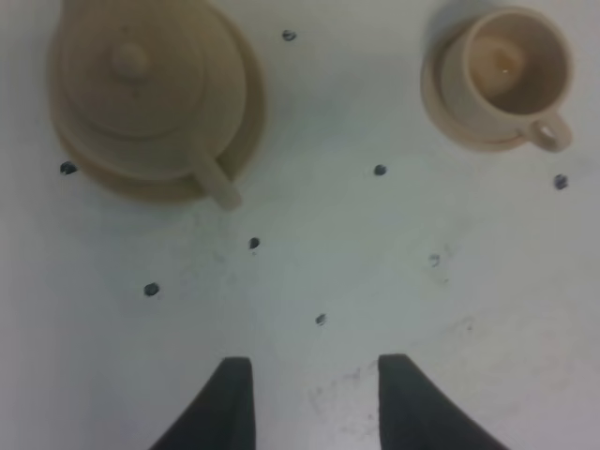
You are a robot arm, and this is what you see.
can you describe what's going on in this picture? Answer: a pale teapot and a matching cup sit on a light surface dotted with small dark holes or marks. two dark gripper fingers poke in from the bottom edge. the photo looks a bit dim and blurry.
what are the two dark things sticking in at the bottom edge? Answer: they're the fingers of the gripper.
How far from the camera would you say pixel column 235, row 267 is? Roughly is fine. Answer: Around 0.30 metres.
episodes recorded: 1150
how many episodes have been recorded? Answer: 1150 episodes
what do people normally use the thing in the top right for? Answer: drinking tea or coffee
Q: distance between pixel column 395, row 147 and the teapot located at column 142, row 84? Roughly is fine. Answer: Around 0.14 metres.
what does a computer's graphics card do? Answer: it handles drawing the images that get shown on the screen.
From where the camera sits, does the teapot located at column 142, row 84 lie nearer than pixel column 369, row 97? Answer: Yes.
